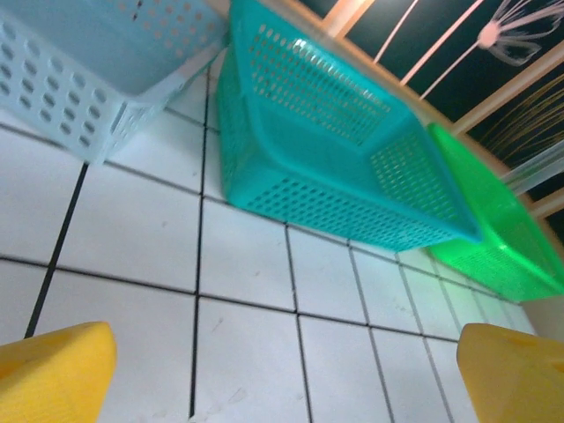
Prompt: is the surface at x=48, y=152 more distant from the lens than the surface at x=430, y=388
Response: Nope.

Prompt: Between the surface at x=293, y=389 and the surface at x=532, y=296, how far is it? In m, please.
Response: Around 0.564 meters.

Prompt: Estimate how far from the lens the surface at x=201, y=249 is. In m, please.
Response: Around 0.295 meters.

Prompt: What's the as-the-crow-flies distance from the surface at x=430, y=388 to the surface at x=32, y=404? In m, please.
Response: Around 0.411 meters.

